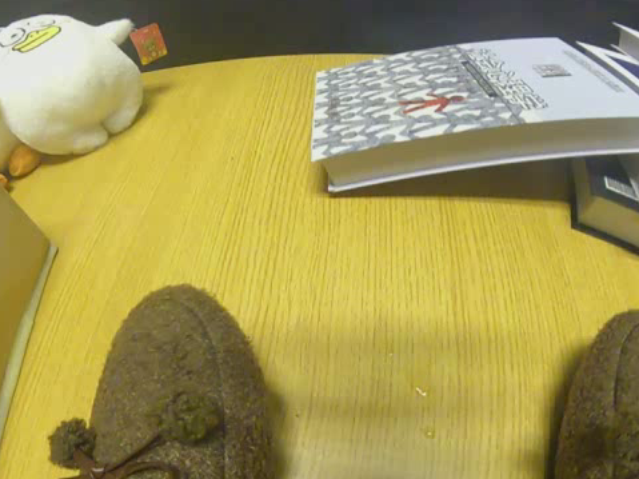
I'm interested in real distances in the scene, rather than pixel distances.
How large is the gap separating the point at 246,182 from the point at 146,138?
156 mm

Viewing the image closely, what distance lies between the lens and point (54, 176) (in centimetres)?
40.1

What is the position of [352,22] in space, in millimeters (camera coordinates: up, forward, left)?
(364, 561, -64)

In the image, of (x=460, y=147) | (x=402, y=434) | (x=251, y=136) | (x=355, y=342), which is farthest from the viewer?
(x=251, y=136)

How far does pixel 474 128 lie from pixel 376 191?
0.09m

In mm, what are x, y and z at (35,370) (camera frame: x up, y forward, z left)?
(-95, 241, 194)

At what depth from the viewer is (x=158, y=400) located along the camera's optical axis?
12.8 cm

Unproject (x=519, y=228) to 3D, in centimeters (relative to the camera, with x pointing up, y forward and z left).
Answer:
(1.6, 29.1, -14.2)

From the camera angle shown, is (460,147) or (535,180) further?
(535,180)

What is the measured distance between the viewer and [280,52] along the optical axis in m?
0.60

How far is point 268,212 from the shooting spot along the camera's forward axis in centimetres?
32.2

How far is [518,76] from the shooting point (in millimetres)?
297

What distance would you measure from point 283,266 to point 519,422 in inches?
7.16

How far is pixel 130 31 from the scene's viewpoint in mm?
417

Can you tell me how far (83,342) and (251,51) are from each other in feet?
1.75

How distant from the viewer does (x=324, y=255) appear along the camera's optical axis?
28.9 centimetres

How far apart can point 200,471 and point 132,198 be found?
0.993ft

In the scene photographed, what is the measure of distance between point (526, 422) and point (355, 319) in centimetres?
12.1

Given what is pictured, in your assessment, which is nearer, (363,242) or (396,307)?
(396,307)

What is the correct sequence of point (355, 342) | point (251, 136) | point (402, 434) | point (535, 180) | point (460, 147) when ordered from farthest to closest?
1. point (251, 136)
2. point (535, 180)
3. point (460, 147)
4. point (355, 342)
5. point (402, 434)

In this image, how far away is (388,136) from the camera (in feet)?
0.94

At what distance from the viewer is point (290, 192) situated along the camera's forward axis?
336mm

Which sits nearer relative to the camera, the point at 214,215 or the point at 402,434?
the point at 402,434
